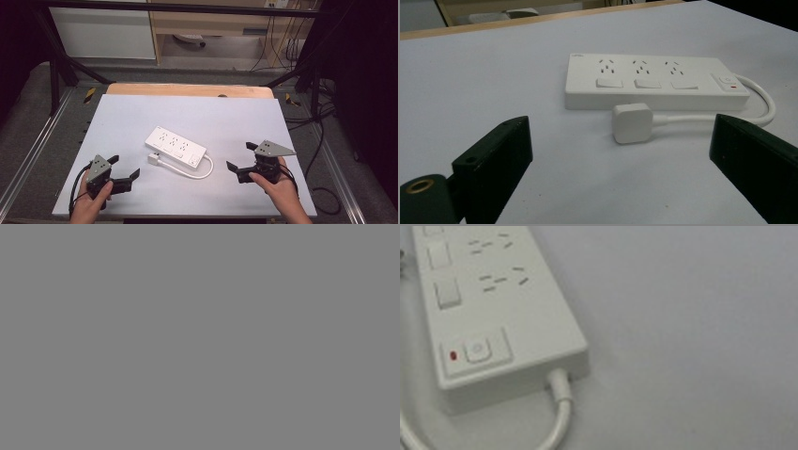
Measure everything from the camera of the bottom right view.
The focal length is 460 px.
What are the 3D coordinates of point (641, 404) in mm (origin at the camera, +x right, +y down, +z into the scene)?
(23, 37, 258)

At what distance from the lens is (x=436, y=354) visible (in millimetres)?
250

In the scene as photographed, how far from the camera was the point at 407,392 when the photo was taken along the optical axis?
0.262 m

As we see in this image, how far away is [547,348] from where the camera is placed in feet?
0.835

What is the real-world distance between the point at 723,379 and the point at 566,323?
96 millimetres

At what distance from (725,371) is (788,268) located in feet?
0.379

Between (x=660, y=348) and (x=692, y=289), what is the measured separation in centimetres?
6.2

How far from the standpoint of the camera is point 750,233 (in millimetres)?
372

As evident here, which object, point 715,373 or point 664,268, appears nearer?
point 715,373

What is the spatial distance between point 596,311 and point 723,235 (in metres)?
0.135

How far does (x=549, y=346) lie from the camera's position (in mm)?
255

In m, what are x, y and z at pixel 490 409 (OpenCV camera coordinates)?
(-0.061, 0.040, 0.255)

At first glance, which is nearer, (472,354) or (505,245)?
(472,354)

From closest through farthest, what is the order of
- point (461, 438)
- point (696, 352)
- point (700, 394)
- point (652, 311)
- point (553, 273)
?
point (461, 438), point (700, 394), point (696, 352), point (652, 311), point (553, 273)

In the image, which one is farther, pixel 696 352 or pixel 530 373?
pixel 696 352

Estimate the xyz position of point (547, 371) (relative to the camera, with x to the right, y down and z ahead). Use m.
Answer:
(-0.029, 0.019, 0.256)

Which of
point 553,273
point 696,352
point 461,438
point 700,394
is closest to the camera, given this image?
point 461,438

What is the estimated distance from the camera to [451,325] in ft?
0.872

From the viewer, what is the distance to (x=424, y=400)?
0.258m

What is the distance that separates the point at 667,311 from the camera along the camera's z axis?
0.310m

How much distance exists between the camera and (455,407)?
24.6 cm

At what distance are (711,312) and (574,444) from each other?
13.2 centimetres

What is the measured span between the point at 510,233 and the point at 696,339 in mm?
155
